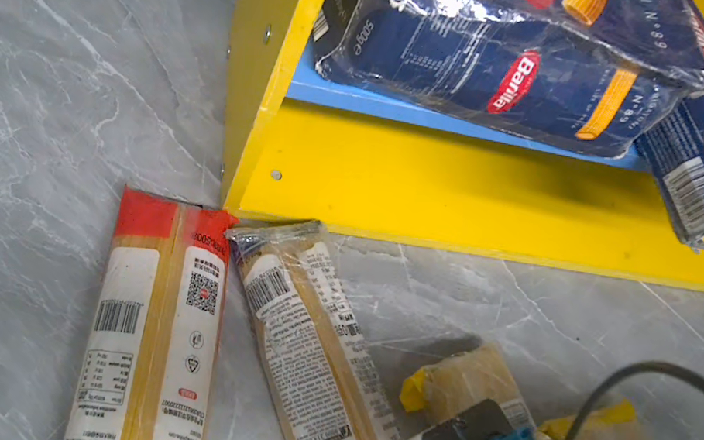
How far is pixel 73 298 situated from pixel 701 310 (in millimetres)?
566

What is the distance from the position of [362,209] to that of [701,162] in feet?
0.70

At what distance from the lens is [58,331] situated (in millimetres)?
308

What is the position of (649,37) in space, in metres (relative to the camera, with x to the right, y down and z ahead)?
(0.155, -0.092, 0.329)

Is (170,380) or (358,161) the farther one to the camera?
(358,161)

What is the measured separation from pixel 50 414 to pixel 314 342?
17.3 cm

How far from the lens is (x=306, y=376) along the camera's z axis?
33.5 centimetres

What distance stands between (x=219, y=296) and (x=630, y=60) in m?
0.26

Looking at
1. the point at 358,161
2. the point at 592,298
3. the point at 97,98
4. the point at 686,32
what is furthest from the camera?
the point at 592,298

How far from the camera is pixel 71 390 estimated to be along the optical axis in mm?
295

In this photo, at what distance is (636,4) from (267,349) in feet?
0.95

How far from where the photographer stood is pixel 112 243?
13.20 inches

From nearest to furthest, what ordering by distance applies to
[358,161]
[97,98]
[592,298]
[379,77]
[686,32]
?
[379,77] < [686,32] < [97,98] < [358,161] < [592,298]

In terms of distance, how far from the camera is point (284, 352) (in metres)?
0.34

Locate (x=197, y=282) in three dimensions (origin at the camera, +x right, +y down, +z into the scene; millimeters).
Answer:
(-107, 40, 337)

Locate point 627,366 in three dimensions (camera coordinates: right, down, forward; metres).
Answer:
(0.220, 0.116, 0.487)

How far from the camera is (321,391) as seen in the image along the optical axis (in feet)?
1.09

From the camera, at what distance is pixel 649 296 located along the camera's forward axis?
1.810 feet

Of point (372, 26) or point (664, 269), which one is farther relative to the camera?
point (664, 269)

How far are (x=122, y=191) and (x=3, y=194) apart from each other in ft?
0.28

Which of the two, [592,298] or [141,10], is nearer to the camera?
[141,10]

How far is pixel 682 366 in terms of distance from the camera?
52.2 cm

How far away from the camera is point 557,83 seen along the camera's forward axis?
0.31 m
